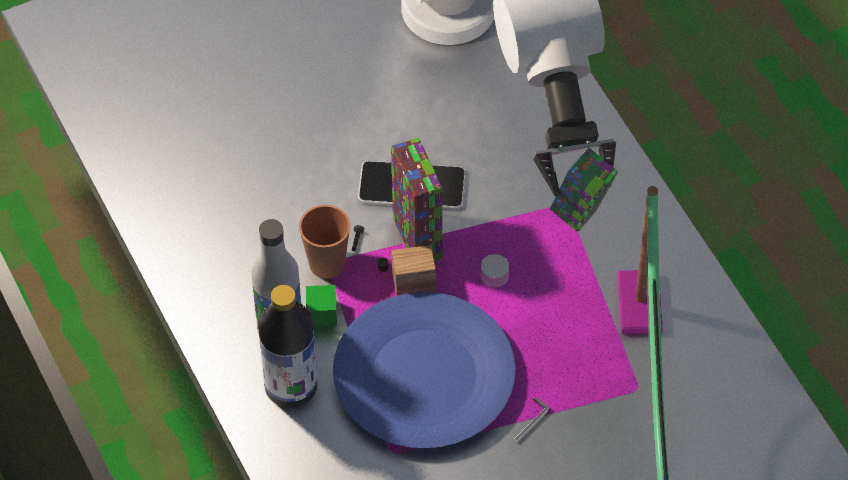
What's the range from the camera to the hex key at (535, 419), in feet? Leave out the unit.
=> 11.3
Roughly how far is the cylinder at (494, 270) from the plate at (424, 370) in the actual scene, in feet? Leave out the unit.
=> 0.6
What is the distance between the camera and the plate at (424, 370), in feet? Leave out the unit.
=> 11.5
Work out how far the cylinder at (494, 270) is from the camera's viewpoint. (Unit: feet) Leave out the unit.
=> 11.7
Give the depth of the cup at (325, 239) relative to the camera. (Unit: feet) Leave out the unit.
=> 11.8
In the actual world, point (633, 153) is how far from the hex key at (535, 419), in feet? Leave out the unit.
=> 1.5
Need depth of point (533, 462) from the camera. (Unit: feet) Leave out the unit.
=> 11.2
